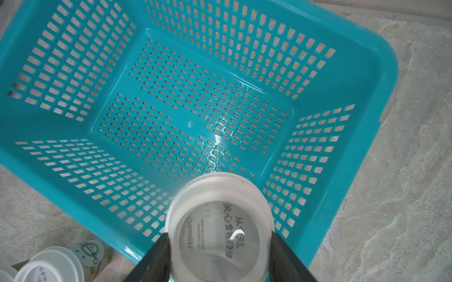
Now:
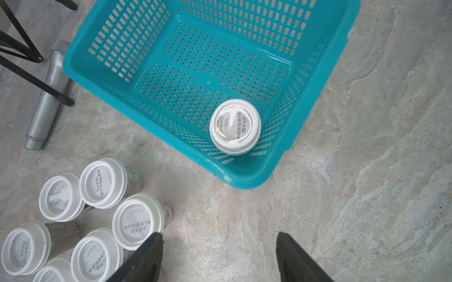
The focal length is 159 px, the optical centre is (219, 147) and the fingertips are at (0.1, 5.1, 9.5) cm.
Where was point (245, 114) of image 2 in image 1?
[242, 207]
